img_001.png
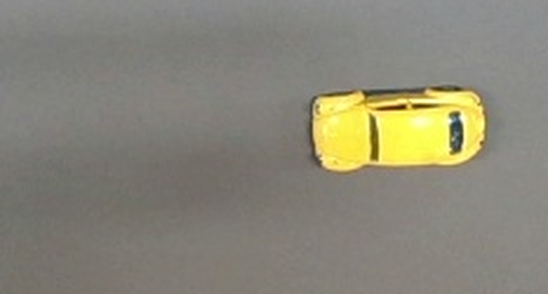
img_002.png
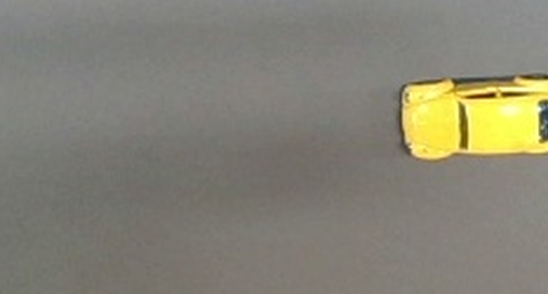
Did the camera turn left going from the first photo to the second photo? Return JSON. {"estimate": "yes"}
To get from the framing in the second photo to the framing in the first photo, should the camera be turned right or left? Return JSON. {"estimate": "right"}
